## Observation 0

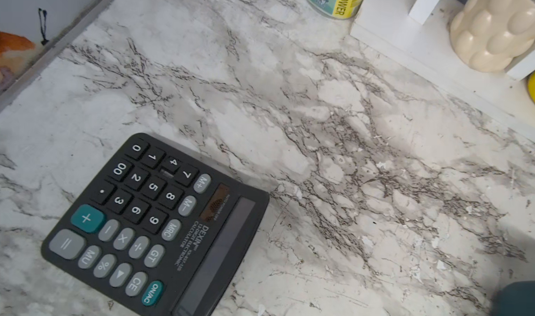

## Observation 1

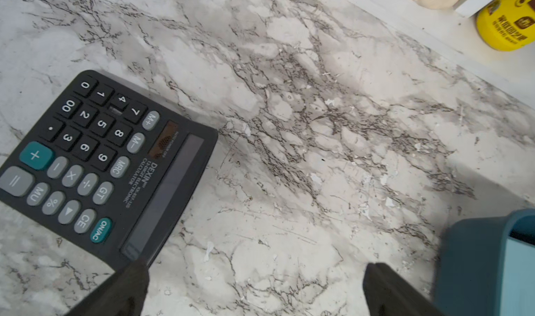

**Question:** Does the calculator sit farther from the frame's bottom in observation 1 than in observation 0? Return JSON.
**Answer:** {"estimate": "yes"}

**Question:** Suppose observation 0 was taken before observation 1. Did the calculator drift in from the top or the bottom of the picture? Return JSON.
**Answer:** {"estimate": "the bottom"}

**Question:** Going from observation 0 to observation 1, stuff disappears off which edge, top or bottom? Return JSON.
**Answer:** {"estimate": "top"}

